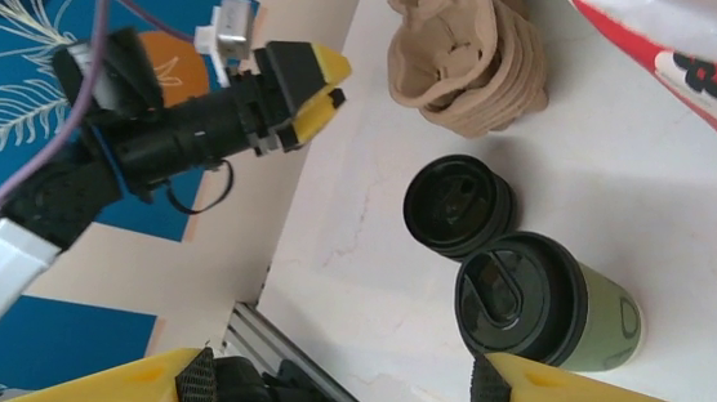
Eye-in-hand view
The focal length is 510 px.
Is the claim 'the black lid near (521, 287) is not on the left side of the photo' correct?
=> yes
Relative to the cup, is a leftward gripper move in the camera view a move away from or toward it?
=> away from
Is a small rightward camera yaw a good way to centre the black lid?
=> yes
